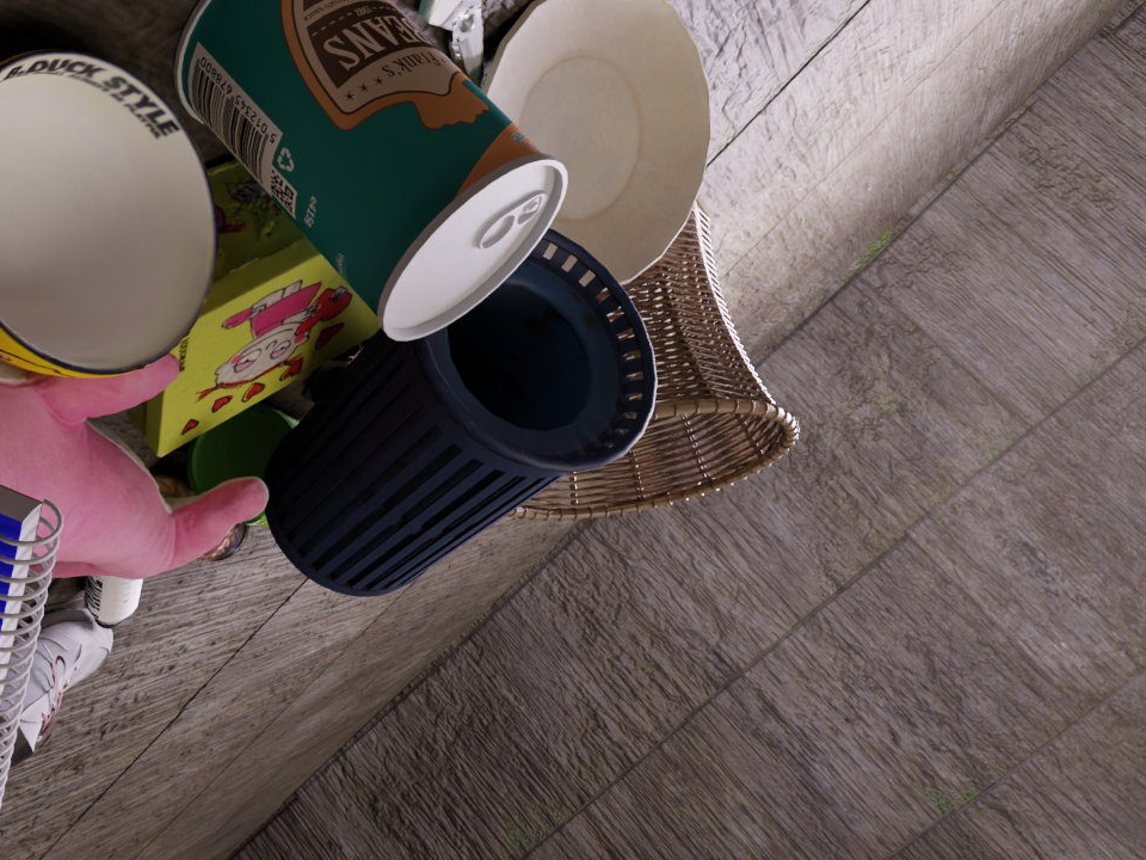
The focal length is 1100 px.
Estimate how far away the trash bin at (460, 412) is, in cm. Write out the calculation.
Edges: (272, 533), (638, 310)
Physical size ≈ 24.9 cm
Size in pixels = √((638 - 272)² + (533 - 310)²) = 429 px
Distance = focal length · physical size / size in pixels = 1100 · 24.9 / 429 = 63.8 cm
